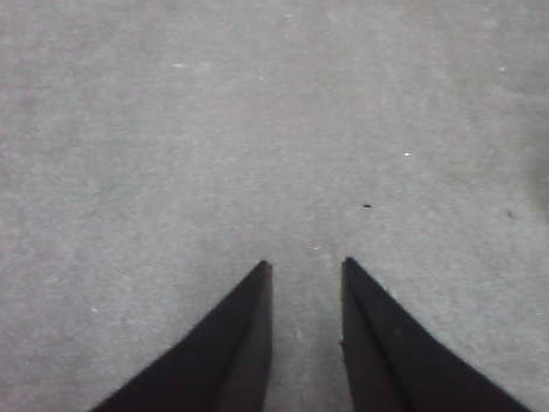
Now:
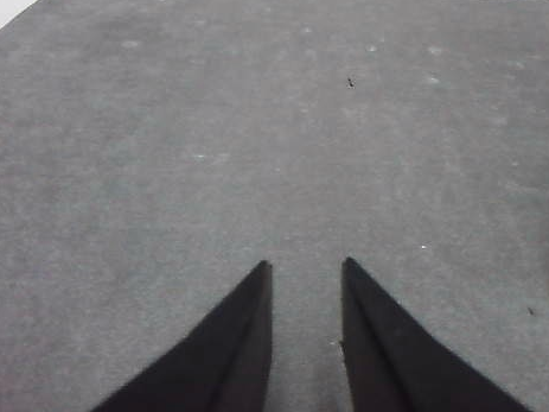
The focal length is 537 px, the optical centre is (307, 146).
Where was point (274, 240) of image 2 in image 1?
[258, 150]
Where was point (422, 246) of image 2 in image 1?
[405, 153]
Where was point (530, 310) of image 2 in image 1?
[509, 213]
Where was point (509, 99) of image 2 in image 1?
[501, 0]
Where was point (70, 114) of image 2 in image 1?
[42, 22]
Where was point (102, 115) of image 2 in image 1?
[76, 22]
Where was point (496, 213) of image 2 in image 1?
[480, 119]
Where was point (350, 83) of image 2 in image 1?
out of view
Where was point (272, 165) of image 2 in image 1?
[255, 74]
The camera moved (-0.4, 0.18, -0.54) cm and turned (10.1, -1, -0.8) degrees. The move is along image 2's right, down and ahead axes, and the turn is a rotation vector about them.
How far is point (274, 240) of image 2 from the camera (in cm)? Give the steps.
Match in image 1: (258, 150)
Lens distortion: small
Corrected for the turn = (258, 150) rotated by (-10.1, 1, 0.8) degrees = (266, 245)
Disparity in x = 266 - 274 = -8 px, too small to triangulate
Depth ~ 30.1 cm
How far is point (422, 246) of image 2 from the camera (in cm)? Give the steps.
Match in image 1: (405, 153)
Lens distortion: small
Corrected for the turn = (405, 153) rotated by (-10.1, 1, 0.8) degrees = (416, 251)
Disparity in x = 416 - 422 = -6 px, too small to triangulate
Depth ~ 30.3 cm
